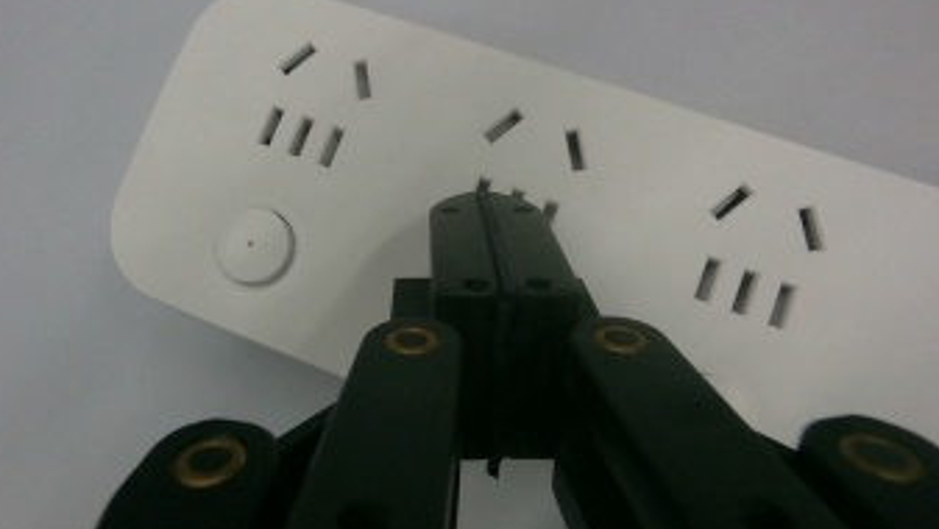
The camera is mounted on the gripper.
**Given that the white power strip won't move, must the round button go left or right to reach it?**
right

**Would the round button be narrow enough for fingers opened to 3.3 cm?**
Yep.

